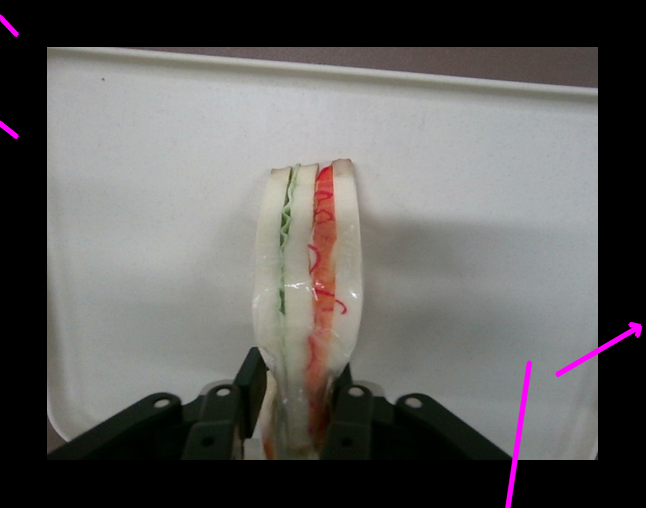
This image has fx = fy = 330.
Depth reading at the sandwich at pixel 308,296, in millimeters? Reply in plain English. 140 mm, roughly.
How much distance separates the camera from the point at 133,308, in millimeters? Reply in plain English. That's 222 mm.
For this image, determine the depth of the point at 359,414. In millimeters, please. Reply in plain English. Approximately 102 mm.
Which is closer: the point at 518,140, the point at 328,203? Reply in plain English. The point at 328,203 is the nearer one.
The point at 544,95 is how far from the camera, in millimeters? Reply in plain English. I'd estimate 174 mm.
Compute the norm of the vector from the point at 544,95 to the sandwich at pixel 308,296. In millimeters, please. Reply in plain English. Estimated: 163 mm.
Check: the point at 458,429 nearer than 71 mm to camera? no
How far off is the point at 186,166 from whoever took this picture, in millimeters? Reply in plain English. It's roughly 195 mm from the lens.
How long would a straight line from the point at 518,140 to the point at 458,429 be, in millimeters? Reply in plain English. That's roughly 157 mm.
